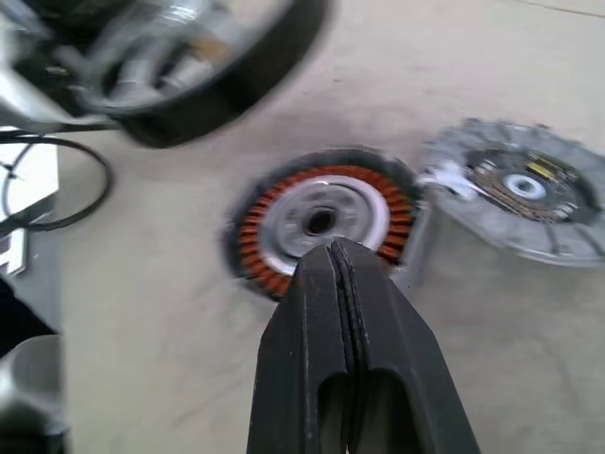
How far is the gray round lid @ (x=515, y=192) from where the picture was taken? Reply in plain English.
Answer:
The depth at the gray round lid @ (x=515, y=192) is 159 millimeters.
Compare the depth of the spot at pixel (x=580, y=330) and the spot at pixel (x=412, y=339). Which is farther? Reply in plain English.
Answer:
Ranking the spot at pixel (x=580, y=330) and the spot at pixel (x=412, y=339) by depth, the farther comes out as the spot at pixel (x=580, y=330).
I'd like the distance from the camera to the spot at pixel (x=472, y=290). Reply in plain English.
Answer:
The distance from the camera to the spot at pixel (x=472, y=290) is 153 millimeters.
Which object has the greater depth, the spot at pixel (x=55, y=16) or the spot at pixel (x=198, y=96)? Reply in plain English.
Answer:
Comparing how far the spot at pixel (x=55, y=16) and the spot at pixel (x=198, y=96) are from the camera, the farther is the spot at pixel (x=55, y=16).
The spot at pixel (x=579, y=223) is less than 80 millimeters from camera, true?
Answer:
nope
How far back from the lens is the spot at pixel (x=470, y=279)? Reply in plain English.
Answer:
The camera is separated from the spot at pixel (x=470, y=279) by 156 millimeters.
